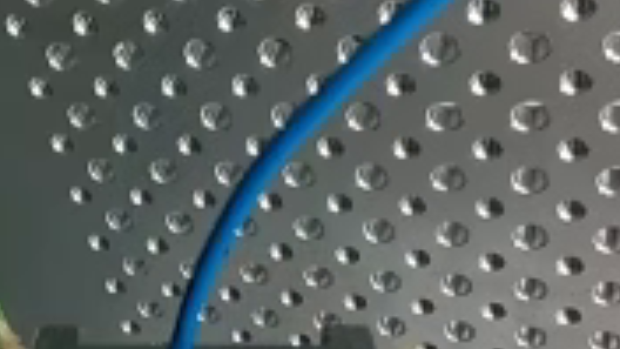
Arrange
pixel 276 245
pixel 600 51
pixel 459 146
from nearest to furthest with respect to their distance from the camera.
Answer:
pixel 600 51 < pixel 459 146 < pixel 276 245

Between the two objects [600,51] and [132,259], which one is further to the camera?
[132,259]

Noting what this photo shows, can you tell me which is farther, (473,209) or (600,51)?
(473,209)

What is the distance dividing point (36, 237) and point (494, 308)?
0.15m

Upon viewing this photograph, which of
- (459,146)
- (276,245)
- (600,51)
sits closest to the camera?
(600,51)

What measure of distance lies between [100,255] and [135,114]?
64 millimetres

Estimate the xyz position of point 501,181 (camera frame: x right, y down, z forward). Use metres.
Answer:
(0.049, 0.002, 0.284)

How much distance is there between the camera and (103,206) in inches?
12.67

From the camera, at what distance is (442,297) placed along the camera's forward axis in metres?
0.32

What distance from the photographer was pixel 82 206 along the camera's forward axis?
12.75 inches

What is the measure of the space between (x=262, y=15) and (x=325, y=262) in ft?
0.28

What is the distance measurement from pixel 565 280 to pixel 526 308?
16 millimetres

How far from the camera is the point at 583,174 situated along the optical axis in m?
0.28

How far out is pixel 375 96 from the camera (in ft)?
0.90

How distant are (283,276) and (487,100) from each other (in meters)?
0.09

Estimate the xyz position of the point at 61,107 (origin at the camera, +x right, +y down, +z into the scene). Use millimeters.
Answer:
(-71, -19, 298)

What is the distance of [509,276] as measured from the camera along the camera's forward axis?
0.31m

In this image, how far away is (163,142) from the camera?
0.30m

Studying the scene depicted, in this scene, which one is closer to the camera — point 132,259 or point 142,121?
point 142,121

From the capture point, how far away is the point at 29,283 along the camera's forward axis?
35.5cm

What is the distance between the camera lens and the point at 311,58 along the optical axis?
0.888 ft

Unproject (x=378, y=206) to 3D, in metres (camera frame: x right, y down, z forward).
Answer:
(0.019, 0.009, 0.299)
